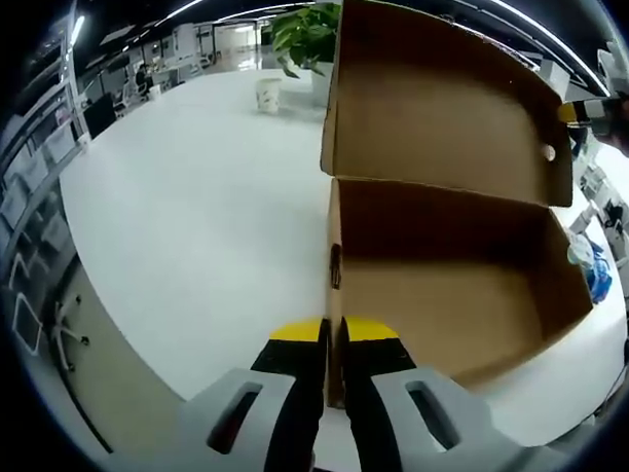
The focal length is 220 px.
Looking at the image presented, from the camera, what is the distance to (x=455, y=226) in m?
0.186

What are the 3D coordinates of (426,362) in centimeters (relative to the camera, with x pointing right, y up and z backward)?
(9.7, -11.5, -15.2)

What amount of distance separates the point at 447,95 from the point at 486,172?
0.294 ft

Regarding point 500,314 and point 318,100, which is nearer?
point 500,314

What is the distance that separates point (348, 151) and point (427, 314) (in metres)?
0.166

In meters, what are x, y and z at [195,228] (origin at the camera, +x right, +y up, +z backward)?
(-0.150, 0.007, -0.245)

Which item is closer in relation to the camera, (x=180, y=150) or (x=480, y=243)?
(x=480, y=243)

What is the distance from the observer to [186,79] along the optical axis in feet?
11.820

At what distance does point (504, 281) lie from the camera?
19.2cm

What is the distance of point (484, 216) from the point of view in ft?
0.563

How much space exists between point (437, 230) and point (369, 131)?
11.7 centimetres

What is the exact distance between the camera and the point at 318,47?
341 millimetres

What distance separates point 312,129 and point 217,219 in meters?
0.276

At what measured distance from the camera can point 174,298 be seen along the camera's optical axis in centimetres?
18.8

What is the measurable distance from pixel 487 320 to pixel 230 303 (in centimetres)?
26.6

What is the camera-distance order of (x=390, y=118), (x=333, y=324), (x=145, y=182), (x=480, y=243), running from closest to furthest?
(x=333, y=324), (x=390, y=118), (x=480, y=243), (x=145, y=182)

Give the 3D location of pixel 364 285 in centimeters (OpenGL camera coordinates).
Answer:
(4.7, -4.7, -20.0)

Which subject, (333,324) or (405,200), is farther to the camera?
(405,200)

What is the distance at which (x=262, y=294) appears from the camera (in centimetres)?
19.7

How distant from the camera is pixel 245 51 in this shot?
12.701ft

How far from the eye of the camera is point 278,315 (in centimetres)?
18.5

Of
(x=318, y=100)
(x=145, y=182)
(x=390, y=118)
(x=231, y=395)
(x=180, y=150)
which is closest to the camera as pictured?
(x=231, y=395)

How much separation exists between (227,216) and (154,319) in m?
0.154
